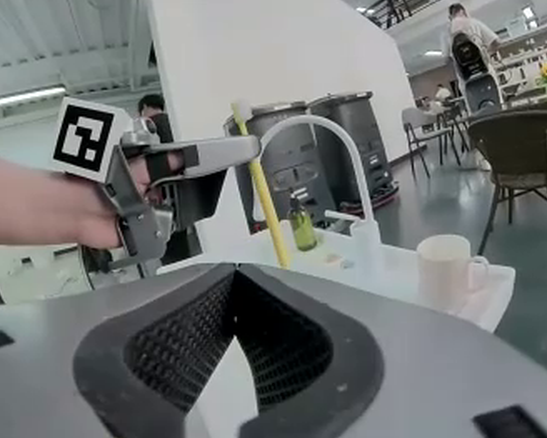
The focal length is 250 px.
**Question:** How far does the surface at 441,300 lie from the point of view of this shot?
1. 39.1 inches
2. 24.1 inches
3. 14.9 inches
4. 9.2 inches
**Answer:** 3

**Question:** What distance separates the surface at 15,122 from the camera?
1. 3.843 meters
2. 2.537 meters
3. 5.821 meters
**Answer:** 2

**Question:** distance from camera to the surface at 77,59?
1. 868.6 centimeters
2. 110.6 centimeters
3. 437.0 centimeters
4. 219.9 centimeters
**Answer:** 4

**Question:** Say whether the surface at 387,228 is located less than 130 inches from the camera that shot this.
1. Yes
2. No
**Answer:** 1

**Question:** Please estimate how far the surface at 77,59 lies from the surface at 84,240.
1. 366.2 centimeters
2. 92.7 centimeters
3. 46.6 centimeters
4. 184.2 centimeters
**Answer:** 1

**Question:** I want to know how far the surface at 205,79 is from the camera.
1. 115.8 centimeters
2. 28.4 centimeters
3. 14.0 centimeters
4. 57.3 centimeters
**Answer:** 1

